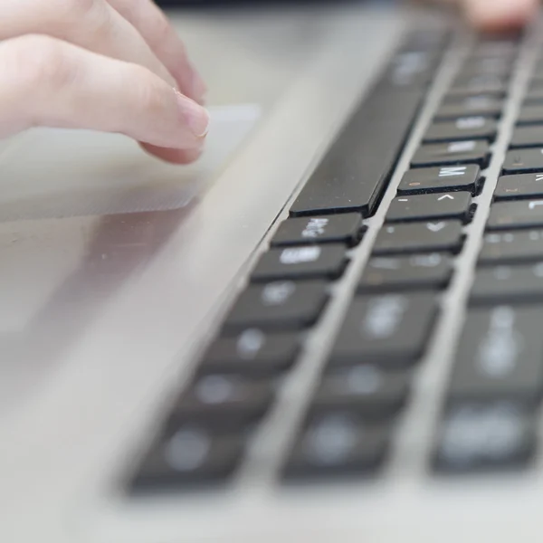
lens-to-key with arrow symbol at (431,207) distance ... 27 cm.
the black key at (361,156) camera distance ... 32 cm.
